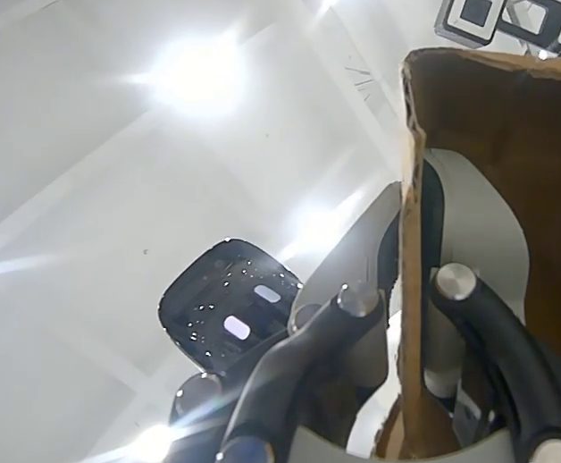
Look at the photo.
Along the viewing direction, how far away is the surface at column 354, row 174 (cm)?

438.1 cm

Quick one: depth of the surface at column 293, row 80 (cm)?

415.1 cm

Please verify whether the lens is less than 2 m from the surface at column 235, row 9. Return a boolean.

false

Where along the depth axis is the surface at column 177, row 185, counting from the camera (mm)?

3926 mm

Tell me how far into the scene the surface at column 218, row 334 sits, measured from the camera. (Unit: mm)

540 mm

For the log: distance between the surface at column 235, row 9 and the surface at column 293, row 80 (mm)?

831 mm

